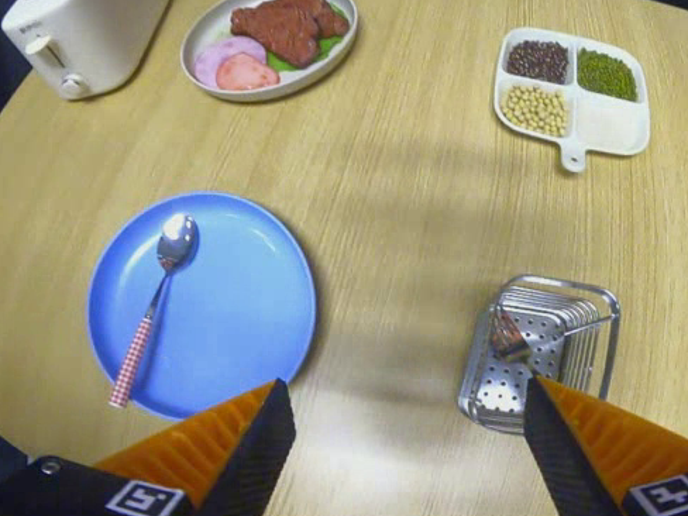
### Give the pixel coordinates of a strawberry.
I can't spot any strawberry.

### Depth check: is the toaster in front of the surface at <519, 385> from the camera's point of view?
no

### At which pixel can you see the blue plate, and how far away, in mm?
<244, 315>, 351 mm

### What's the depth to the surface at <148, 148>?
430 mm

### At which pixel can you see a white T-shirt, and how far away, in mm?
I can't tell, because I don't see any white T-shirt.

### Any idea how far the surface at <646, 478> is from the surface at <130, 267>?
393 mm

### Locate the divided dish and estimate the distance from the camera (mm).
<574, 89>, 358 mm

